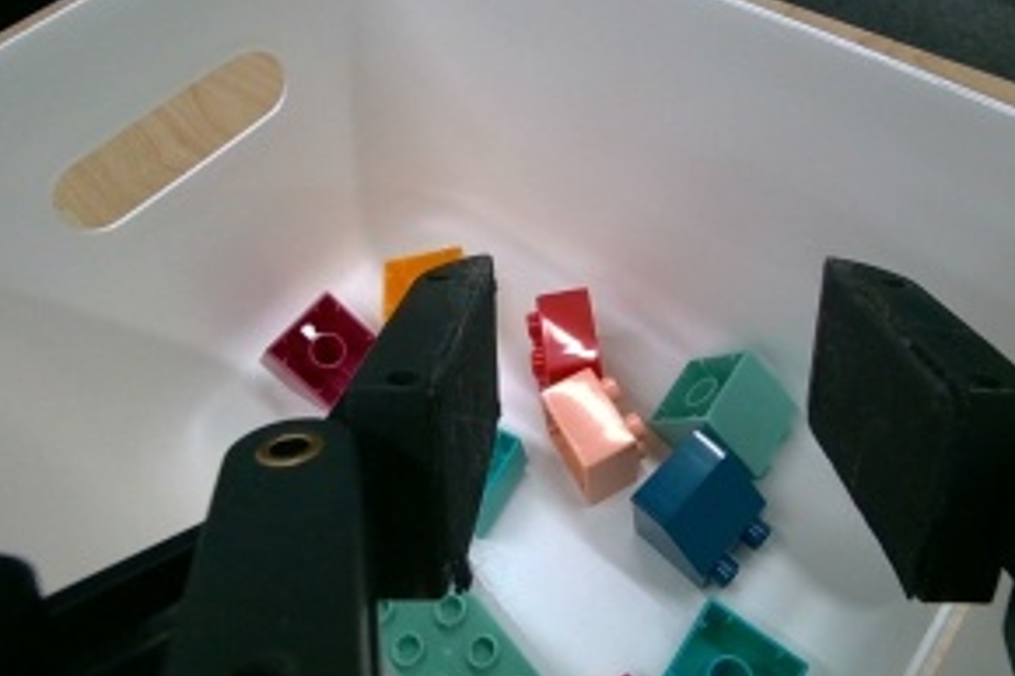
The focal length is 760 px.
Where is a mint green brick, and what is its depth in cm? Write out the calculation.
Pixel: (729, 401)
Opposite edges: (677, 380), (790, 436)
Size in pixels = sqrt((790 - 677)**2 + (436 - 380)**2) = 126 px
Real size ~ 4.3 cm
Distance from the camera = focal length * real size / size in pixels = 760 * 4.3 / 126 = 25.9 cm
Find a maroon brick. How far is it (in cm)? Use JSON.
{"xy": [320, 348], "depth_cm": 27.6}
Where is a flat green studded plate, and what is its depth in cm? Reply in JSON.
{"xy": [467, 656], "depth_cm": 21.3}
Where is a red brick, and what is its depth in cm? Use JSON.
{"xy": [565, 334], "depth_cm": 26.3}
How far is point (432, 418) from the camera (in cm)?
7.5
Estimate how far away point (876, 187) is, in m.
0.19
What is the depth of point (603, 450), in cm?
23.8
